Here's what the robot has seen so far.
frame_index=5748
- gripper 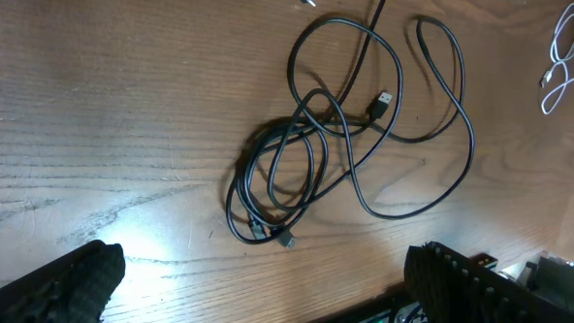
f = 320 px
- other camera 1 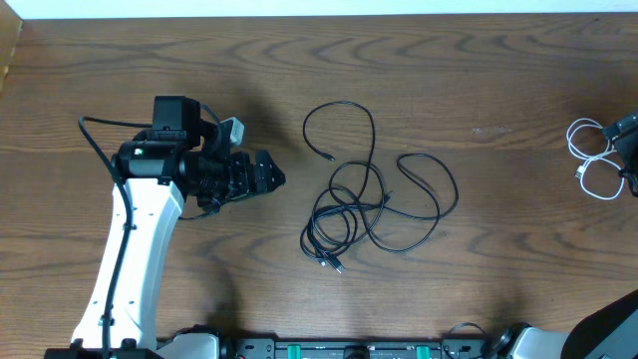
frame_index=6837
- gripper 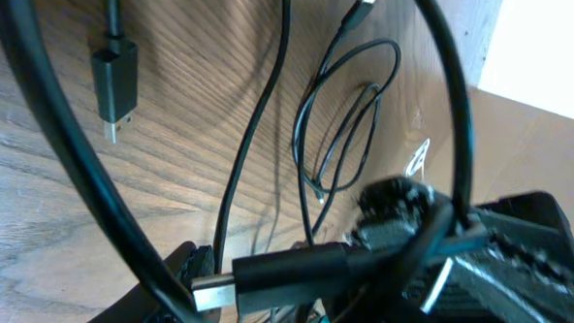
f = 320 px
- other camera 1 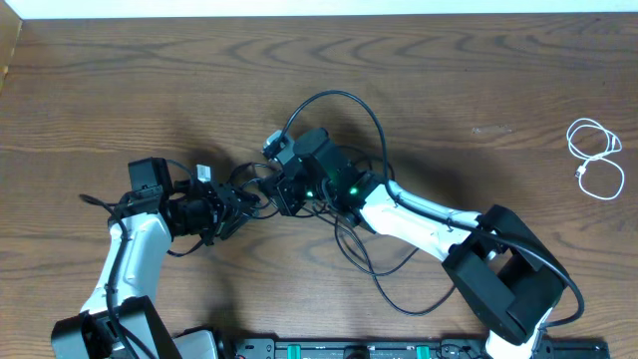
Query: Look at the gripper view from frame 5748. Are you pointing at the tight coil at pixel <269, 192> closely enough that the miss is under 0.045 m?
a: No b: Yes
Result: a
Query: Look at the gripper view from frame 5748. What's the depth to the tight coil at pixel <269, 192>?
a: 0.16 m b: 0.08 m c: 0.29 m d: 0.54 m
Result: c
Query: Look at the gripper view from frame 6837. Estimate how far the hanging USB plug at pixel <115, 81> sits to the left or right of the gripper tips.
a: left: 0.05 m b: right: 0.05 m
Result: a
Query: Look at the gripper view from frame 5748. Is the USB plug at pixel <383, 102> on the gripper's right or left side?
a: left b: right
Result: b
